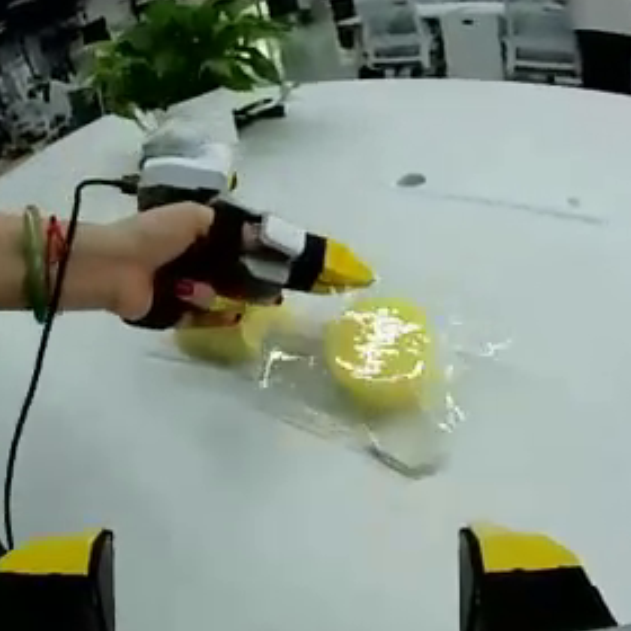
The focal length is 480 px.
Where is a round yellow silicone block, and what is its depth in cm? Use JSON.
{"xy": [379, 343], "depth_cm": 32.3}
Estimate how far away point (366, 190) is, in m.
0.600
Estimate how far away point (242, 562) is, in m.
0.263
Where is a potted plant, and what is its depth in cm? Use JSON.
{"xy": [188, 50], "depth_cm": 71.3}
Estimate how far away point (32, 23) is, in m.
4.465
